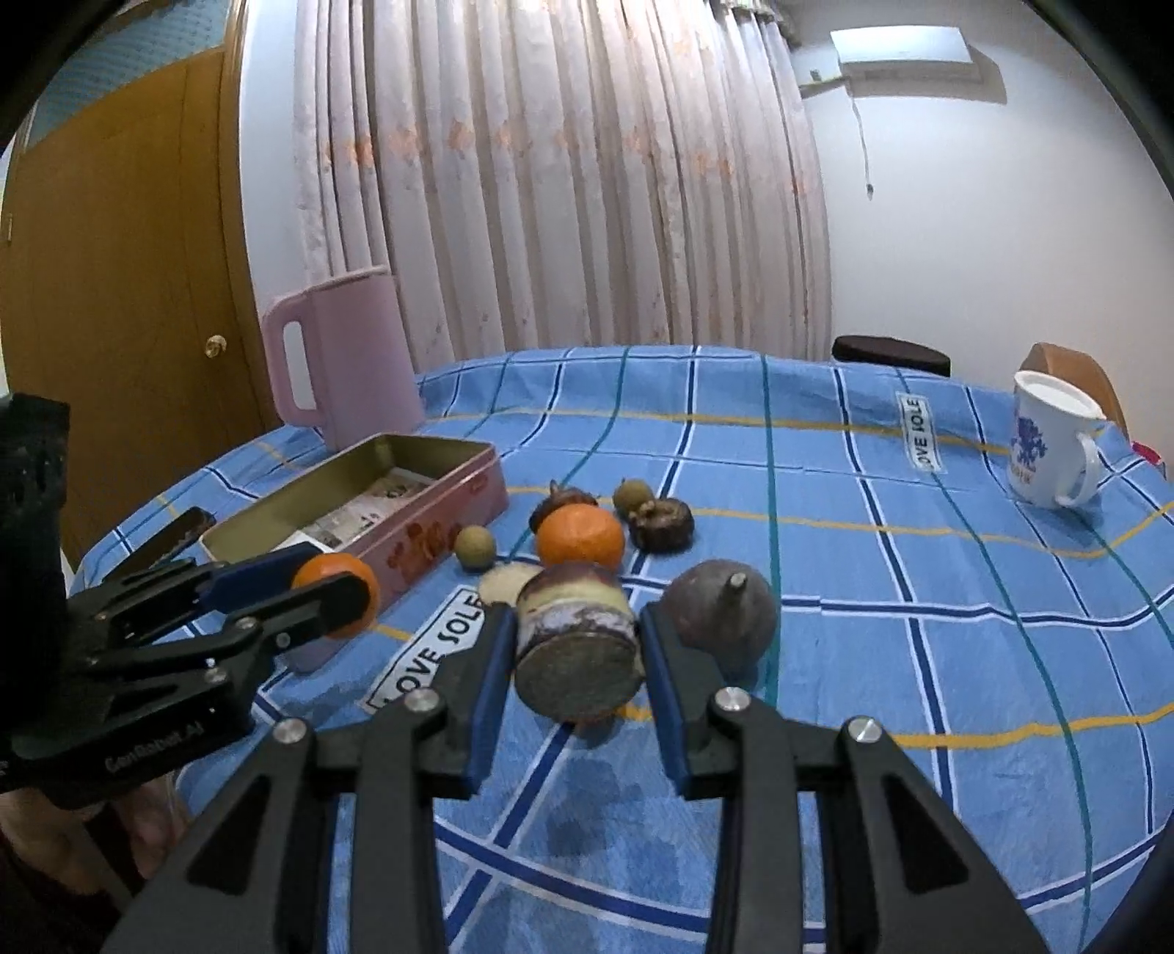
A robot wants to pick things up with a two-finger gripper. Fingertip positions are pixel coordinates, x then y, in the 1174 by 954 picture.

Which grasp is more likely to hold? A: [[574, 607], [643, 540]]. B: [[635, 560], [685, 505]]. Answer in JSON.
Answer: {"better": "B", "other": "finger_hits_object"}

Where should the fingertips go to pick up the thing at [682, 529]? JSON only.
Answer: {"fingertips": [[611, 532], [710, 530]]}

